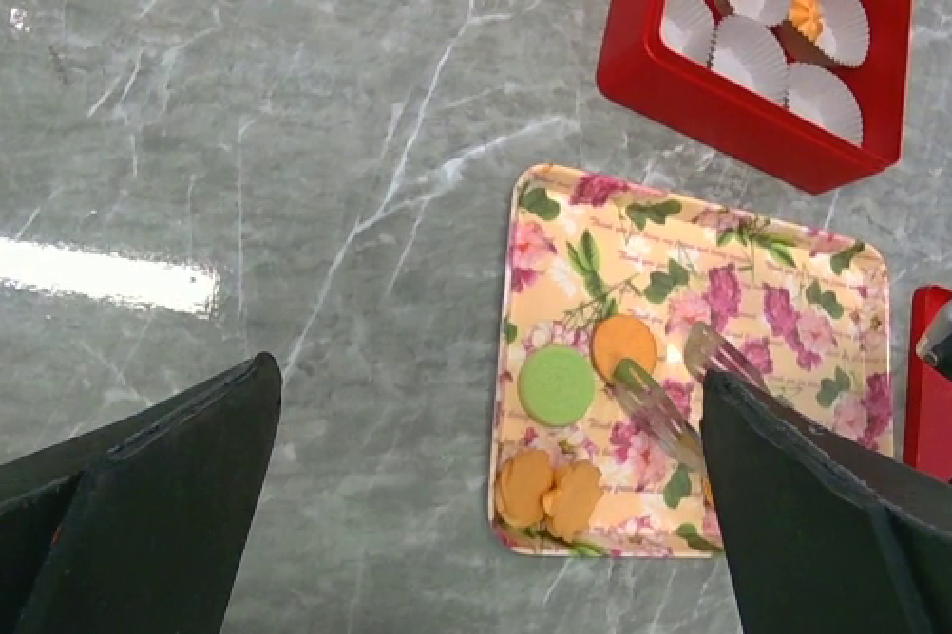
**fingertips to the red box @ (645, 78), forward component along the gripper's axis only? In m, please. Leave out the unit.**
0.294

**If we only count the gripper's forward direction, how far is the floral tray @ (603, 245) from the fingertips? In m, please. Leave out the unit.**
0.224

**Can you confirm the red box @ (645, 78) lies to the right of the end effector?**
Yes

**How far is the floral tray displaced sideways from the gripper fingers? In m, please. Leave out the unit. Count left as positive.**
-0.054

